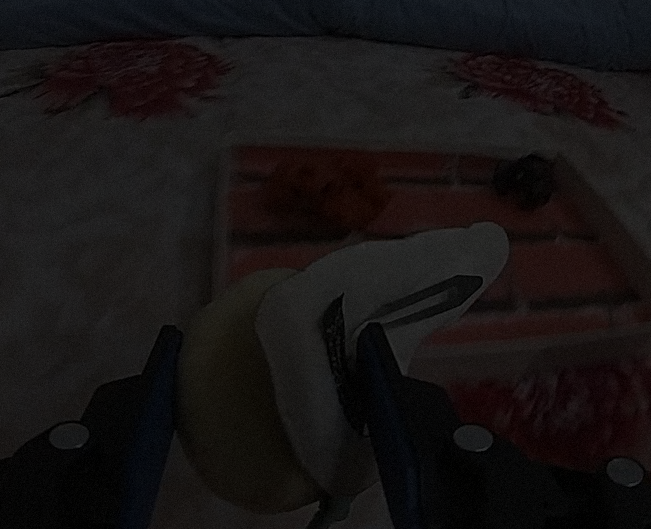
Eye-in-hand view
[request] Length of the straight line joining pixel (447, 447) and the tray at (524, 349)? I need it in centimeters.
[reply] 23 cm
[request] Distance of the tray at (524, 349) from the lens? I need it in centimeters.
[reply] 29 cm
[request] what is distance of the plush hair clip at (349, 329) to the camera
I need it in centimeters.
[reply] 12 cm
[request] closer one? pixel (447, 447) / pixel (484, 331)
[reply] Pixel (447, 447)
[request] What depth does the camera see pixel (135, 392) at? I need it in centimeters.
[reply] 9 cm
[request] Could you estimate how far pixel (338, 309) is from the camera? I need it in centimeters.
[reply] 12 cm
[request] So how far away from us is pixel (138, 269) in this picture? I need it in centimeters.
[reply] 33 cm
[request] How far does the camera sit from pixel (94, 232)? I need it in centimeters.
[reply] 36 cm
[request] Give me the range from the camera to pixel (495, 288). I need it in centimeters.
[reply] 37 cm
